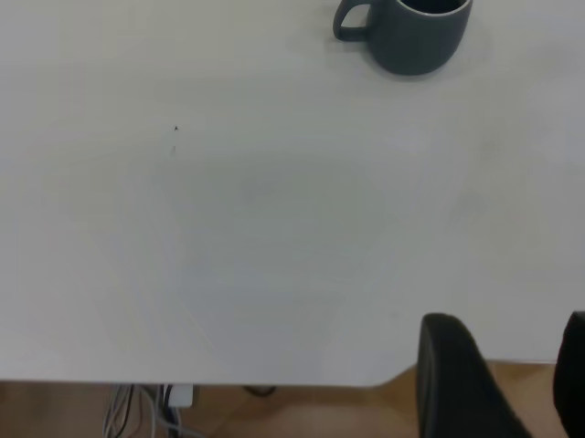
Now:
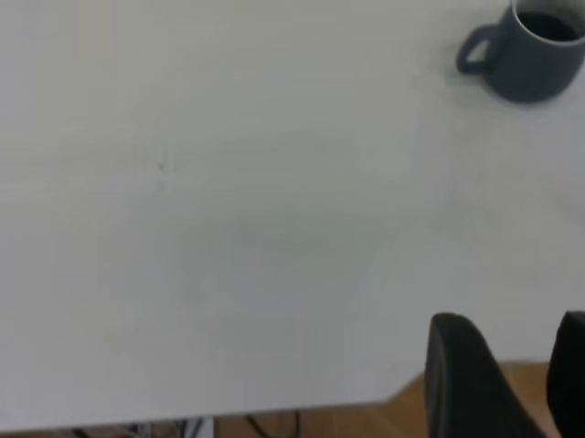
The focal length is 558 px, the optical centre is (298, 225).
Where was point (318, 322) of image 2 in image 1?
[320, 301]
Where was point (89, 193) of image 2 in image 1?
[94, 142]
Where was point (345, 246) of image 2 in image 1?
[355, 226]
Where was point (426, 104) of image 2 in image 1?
[454, 84]
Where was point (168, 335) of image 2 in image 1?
[166, 298]
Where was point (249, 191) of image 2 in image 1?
[261, 157]
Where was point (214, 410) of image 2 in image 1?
[209, 380]
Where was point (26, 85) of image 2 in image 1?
[35, 17]
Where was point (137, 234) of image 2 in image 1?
[142, 190]
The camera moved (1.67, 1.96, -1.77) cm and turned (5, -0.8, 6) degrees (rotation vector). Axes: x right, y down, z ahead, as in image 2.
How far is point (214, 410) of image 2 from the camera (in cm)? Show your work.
In image 1: (209, 380)
Lens distortion: small
With the camera's turn undone = (209, 380) rotated by (-5, 0.8, -6) degrees = (234, 442)
Shift in y = 442 − 410 = 32 px
Pixels from centre = 442 − 225 = 217 px
Depth = (focal length × move down − pixels from centre × move ahead) ÷ shift = (558 × 1.96 − 217 × (-1.77)) ÷ 32 = (1093.68 − (-384.09)) ÷ 32 = 1477.77 ÷ 32 = 46.2 cm
